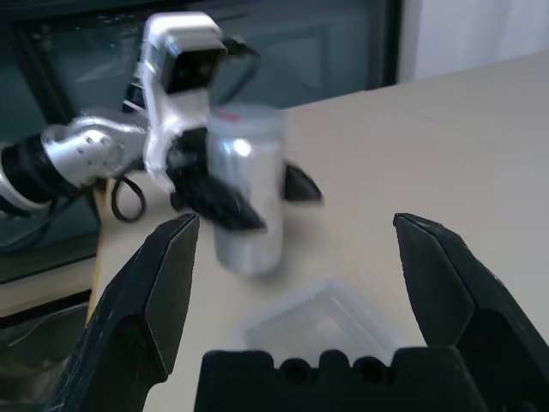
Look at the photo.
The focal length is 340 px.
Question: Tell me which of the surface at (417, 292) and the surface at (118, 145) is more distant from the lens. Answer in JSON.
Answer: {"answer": "surface at (118, 145)"}

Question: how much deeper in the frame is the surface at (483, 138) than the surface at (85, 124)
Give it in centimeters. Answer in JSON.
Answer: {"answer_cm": 22.7}

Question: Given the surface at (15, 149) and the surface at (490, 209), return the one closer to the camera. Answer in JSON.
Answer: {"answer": "surface at (15, 149)"}

